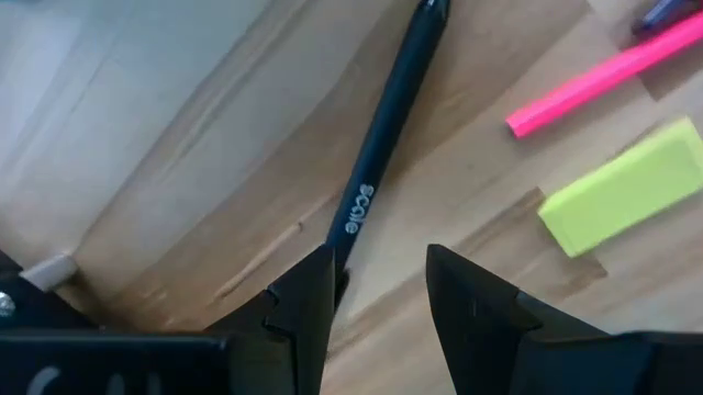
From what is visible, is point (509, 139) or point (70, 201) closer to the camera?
point (509, 139)

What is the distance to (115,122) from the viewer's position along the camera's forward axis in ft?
0.410

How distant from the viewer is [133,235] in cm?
14.0

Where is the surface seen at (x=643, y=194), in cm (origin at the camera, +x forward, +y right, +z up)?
(11.2, 9.2, 0.2)

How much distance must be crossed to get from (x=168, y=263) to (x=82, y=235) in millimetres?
37

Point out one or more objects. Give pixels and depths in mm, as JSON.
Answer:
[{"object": "pink-red pencil", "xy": [599, 77], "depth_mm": 102}, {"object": "black pen", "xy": [379, 143], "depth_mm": 113}, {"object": "flat yellow eraser", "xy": [621, 189], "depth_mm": 113}]

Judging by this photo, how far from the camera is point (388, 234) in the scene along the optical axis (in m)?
0.128

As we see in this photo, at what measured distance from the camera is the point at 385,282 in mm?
135

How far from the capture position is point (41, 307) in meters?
0.132

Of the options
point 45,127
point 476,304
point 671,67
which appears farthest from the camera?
point 45,127

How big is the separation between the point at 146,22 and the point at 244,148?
0.049 meters

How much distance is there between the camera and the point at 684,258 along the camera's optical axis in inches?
4.72

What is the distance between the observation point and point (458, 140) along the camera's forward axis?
115mm

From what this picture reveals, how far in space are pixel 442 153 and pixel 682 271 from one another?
94 mm

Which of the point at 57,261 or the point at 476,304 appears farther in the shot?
the point at 57,261

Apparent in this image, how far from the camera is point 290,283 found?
3.06 inches

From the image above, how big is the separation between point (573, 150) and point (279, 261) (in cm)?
10.9

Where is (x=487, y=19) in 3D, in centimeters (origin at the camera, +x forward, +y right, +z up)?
(10.2, 3.8, 5.2)
